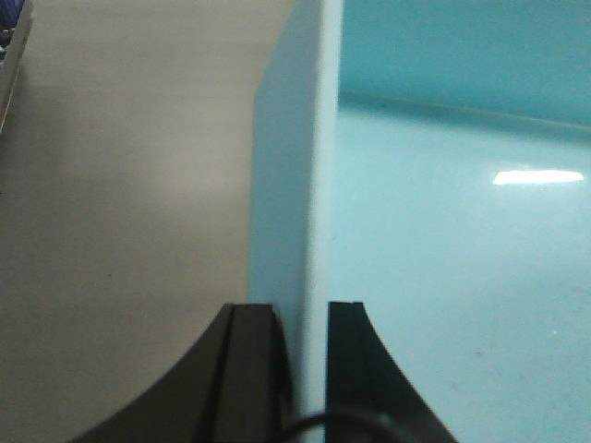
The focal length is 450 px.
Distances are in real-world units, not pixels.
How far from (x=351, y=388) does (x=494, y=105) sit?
0.673ft

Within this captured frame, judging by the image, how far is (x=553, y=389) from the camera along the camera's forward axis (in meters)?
0.217

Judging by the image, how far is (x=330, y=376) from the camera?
0.270 ft

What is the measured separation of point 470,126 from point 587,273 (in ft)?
0.298

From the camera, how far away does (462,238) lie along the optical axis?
0.228 m

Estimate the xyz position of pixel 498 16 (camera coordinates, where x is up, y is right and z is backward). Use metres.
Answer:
(0.077, 0.088, -0.189)

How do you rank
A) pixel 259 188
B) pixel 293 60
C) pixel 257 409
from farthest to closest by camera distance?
1. pixel 259 188
2. pixel 293 60
3. pixel 257 409

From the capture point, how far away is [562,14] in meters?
0.188

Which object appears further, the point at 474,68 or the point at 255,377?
the point at 474,68

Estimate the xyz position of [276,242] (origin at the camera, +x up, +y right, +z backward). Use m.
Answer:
(-0.013, -0.003, -0.151)

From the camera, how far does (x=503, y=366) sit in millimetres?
224

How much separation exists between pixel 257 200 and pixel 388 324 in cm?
8.9

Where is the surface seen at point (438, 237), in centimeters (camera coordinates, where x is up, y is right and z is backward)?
(-1.8, 7.7, -23.0)

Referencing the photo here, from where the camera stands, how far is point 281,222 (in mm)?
143

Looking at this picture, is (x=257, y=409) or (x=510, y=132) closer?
(x=257, y=409)

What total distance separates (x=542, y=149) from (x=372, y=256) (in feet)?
0.344

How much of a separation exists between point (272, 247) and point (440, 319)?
0.382 feet

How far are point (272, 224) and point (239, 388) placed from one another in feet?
0.280

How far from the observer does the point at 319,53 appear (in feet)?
0.356

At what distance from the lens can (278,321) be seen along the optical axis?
0.357 ft

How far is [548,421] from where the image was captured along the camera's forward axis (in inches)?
8.40

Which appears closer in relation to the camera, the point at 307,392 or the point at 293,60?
the point at 307,392

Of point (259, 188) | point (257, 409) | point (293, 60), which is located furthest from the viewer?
point (259, 188)
